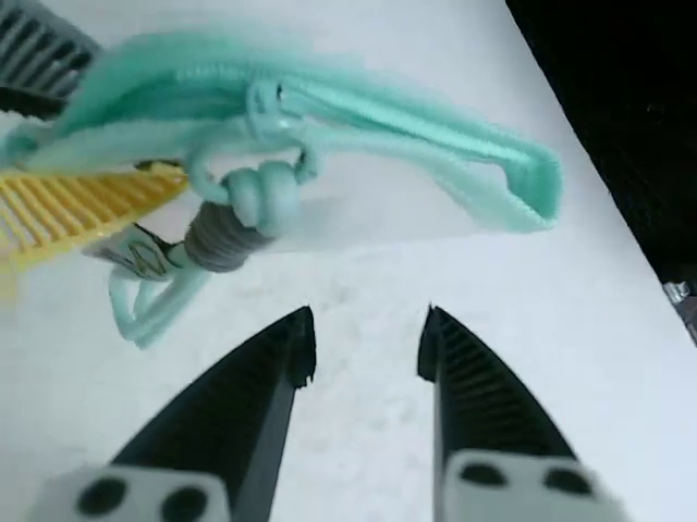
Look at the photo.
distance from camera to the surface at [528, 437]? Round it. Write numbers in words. nine centimetres
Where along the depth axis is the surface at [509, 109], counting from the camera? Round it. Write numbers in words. forty-three centimetres
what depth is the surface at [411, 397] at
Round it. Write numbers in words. thirty-three centimetres
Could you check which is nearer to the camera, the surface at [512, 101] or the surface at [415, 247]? the surface at [415, 247]
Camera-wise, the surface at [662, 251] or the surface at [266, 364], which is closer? the surface at [266, 364]
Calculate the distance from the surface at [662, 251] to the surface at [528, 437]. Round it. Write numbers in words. forty-seven centimetres
